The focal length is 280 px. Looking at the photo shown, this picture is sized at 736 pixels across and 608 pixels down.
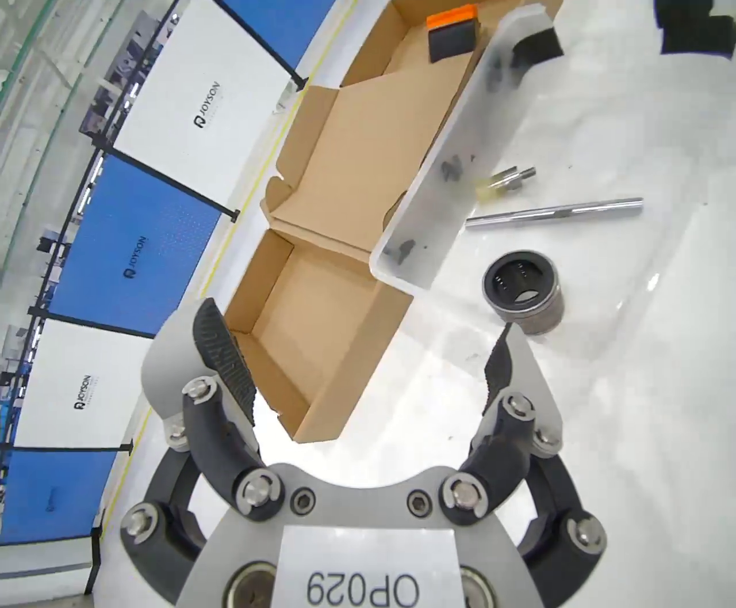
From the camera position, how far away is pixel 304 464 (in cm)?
37.2

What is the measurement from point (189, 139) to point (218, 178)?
0.348 metres

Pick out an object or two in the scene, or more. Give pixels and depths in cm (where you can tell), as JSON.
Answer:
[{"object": "bearing", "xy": [522, 293]}, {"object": "orange-capped black block", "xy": [453, 30], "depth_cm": 31.4}]

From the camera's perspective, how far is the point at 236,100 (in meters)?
2.212

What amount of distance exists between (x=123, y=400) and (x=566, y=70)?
11.482 feet

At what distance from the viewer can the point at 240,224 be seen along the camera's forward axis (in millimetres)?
2406

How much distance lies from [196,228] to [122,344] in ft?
3.991

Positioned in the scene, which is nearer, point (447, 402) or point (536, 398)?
point (536, 398)

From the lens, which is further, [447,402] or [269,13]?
[269,13]

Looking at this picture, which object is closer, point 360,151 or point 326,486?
point 326,486

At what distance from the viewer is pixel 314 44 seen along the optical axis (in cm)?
238.6

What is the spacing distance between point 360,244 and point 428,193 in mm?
93

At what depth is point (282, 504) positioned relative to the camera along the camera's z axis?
0.061 m

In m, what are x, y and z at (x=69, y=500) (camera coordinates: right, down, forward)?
(-2.898, 1.948, 2.481)

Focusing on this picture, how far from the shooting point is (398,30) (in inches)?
20.47

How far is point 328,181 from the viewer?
1.460ft

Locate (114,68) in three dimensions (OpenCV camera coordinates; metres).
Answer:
(-2.016, -2.013, 2.067)

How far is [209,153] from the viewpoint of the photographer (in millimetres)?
2260
